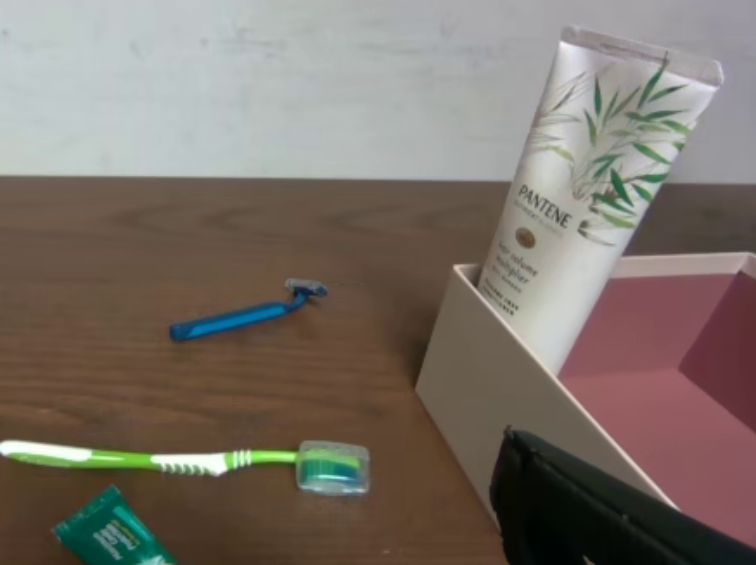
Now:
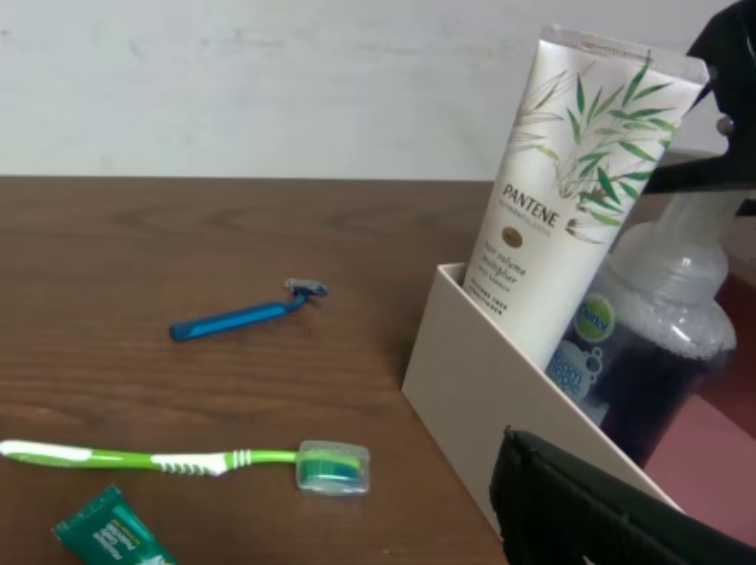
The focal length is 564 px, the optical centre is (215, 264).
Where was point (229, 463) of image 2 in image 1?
[229, 464]
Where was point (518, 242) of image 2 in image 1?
[531, 243]
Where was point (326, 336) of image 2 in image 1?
[328, 336]
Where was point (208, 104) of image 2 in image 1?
[209, 104]
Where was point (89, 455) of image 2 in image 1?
[88, 455]
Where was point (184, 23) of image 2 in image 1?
[185, 22]
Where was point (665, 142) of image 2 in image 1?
[678, 144]
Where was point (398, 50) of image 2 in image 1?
[400, 50]
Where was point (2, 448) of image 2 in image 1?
[2, 448]
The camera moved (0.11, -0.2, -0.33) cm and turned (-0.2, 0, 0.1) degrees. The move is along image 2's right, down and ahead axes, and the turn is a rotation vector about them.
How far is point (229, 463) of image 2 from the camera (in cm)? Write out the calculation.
Same point in image 1: (229, 464)
Lens distortion: small
Corrected for the turn = (229, 464) rotated by (0.2, 0, -0.1) degrees = (229, 462)
Parallax in y = 462 - 463 = -1 px, too small to triangulate
Estimated depth ≈ 29.3 cm
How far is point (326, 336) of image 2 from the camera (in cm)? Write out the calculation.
Same point in image 1: (328, 336)
Lens distortion: small
Corrected for the turn = (328, 336) rotated by (0.2, 0, -0.1) degrees = (328, 334)
Parallax in x = 328 - 326 = 2 px, too small to triangulate
Estimated depth ≈ 39.4 cm
